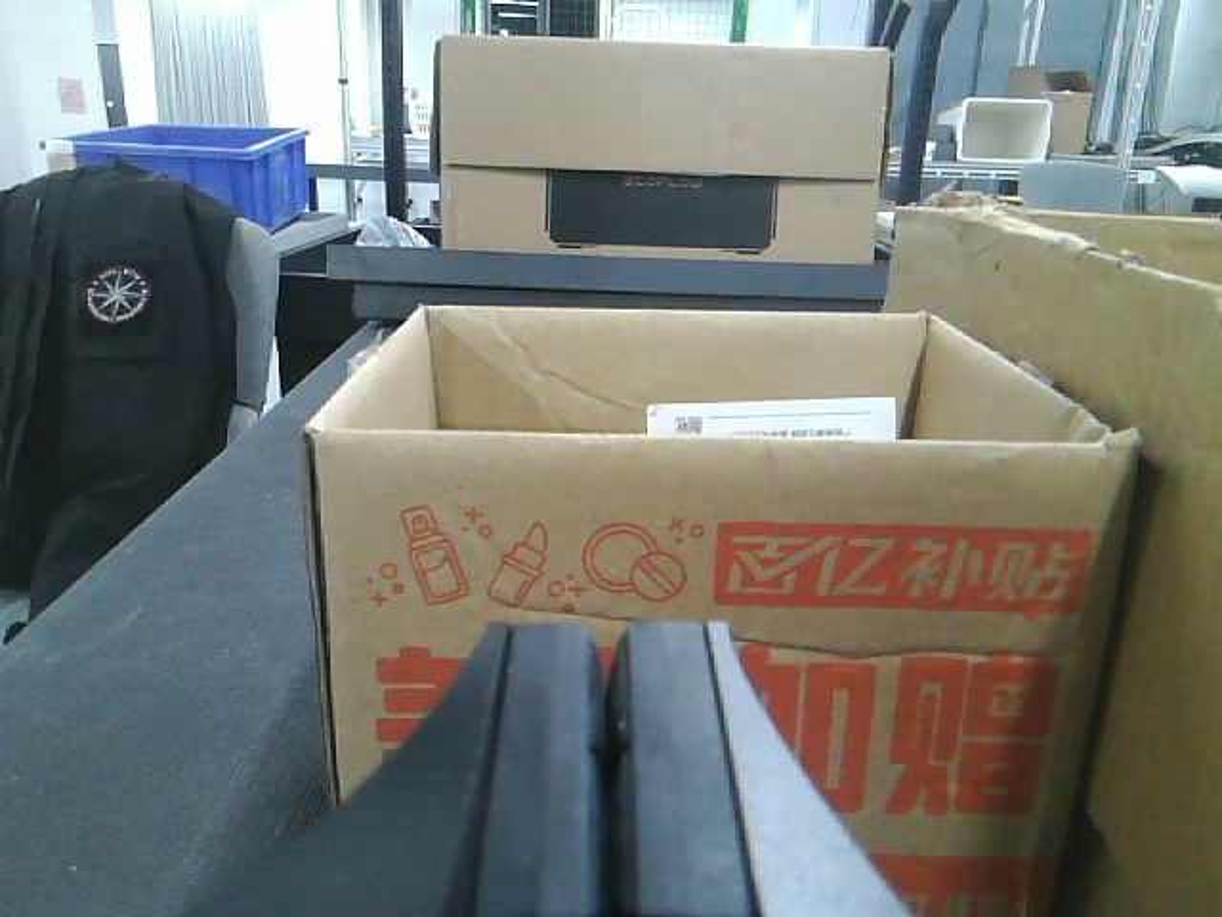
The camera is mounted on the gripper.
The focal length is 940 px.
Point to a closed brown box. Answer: (657, 149)
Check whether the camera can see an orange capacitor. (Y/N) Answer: N
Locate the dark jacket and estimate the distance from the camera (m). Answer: (107, 363), 1.142 m
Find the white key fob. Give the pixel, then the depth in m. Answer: I can't find the white key fob in this picture.
